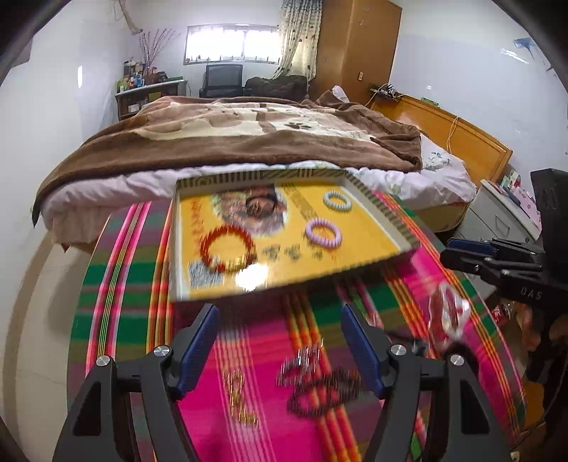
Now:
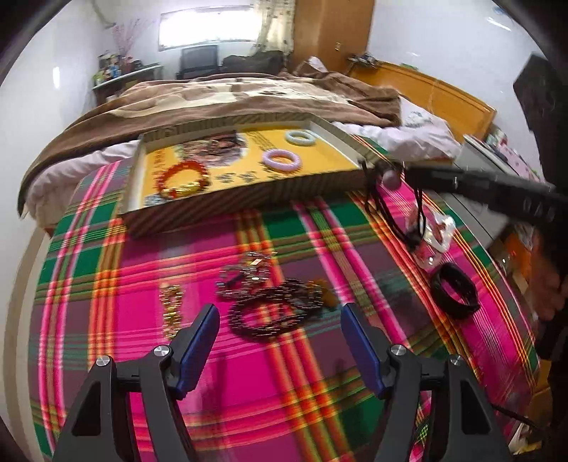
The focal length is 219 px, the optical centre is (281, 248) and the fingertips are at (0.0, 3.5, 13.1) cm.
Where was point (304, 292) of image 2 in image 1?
[347, 379]
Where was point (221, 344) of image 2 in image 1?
[280, 423]
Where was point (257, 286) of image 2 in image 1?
[309, 376]
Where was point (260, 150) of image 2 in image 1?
[301, 217]
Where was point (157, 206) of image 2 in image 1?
[212, 297]
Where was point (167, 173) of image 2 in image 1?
[208, 238]
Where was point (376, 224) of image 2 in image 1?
[405, 307]
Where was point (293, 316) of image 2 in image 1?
[336, 398]
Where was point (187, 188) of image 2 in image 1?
[235, 265]
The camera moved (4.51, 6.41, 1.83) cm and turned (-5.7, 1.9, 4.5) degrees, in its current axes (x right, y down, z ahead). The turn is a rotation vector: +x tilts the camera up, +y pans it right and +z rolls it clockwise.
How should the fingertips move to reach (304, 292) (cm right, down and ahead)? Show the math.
Match in image 1: (347, 379)
Lens distortion: too large to triangulate
Estimated depth ≈ 16.2 cm
Right of the camera = (x - centre x) * depth / focal length = (304 - 281) * 16.2 / 219 = 1.7 cm
Down from the camera = (y - centre y) * depth / focal length = (292 - 248) * 16.2 / 219 = 3.3 cm
From the fingertips = (right, down, depth) - fingertips = (1.7, 3.3, 16.2) - (0.0, 3.5, 13.1) = (1.7, -0.2, 3.1) cm
Would the fingertips close on that exact spot? no
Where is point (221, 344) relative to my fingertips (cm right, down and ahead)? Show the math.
Match in image 1: (280, 423)
Lens distortion: too large to triangulate
Estimated depth ≈ 13.2 cm
Right of the camera ≈ -4.0 cm
Down from the camera ≈ 6.4 cm
From the fingertips = (right, down, depth) - fingertips = (-4.0, 6.4, 13.2) - (0.0, 3.5, 13.1) = (-4.0, 2.9, 0.1) cm
Would the fingertips close on that exact spot? no
